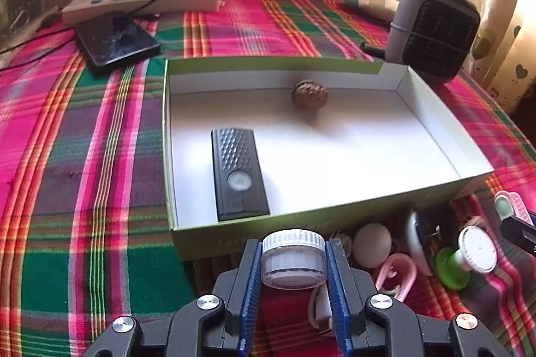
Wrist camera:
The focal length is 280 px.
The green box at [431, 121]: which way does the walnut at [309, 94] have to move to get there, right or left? Right
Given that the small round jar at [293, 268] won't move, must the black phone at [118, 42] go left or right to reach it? Right
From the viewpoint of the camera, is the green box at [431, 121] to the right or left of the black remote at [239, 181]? Right
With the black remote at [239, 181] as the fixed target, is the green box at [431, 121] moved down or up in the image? Down
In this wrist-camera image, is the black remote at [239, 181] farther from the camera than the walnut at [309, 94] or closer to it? Closer
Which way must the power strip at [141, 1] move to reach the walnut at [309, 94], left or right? Right
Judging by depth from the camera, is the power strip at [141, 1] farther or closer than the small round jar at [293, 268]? Farther
